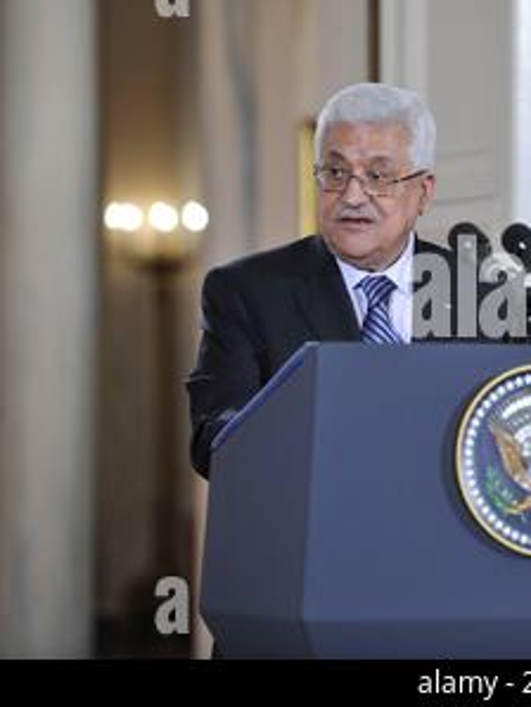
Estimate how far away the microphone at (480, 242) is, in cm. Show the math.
Edge pixels: (448, 232), (492, 249)
Real span parallel to the image plane ≈ 7.0 cm
Apparent span = √((492 − 448)² + (249 − 232)²) = 47 px
Focal length ≈ 3770 px
Depth = focal length × real span / apparent span = 3770 × 7.0 / 47 = 561.5 cm
